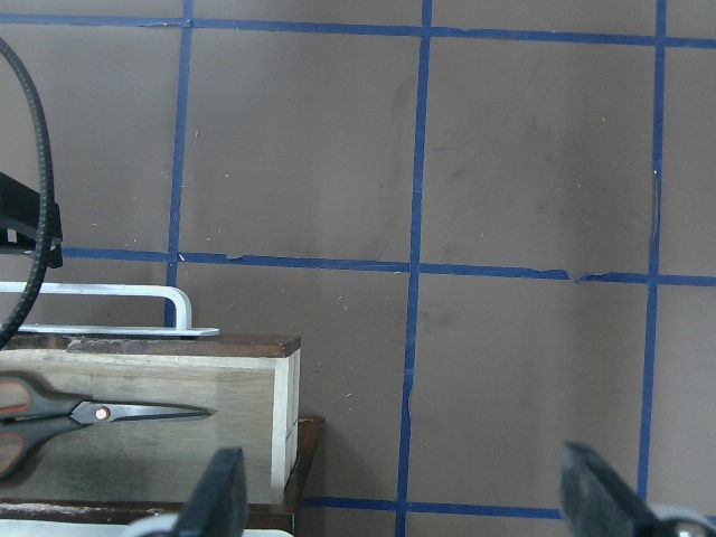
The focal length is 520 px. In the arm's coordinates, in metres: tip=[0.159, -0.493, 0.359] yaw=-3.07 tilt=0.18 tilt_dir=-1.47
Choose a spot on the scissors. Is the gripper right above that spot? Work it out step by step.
Scissors: at (36, 413)
Spot straight below the gripper: (378, 354)
Gap right in the image ≈ -0.244 m
Gap up in the image ≈ -0.024 m
Image right, in the arm's axes = (cos(yaw), sin(yaw)) = (cos(-3.07), sin(-3.07)) = (-0.997, -0.072)
Image up, in the arm's axes = (-sin(yaw), cos(yaw)) = (0.072, -0.997)
Move = gap right · image right + gap up · image up = -0.244 · (-0.997, -0.072) + (-0.024) · (0.072, -0.997) = (0.242, 0.041) m
New position = tip + move = (0.159, -0.493) + (0.242, 0.041) = (0.401, -0.452) m
Distance to move = √(0.242² + 0.041²) = 0.245 m
Lined up (within 0.02 m)? 0.245 ≥ 0.02, so no
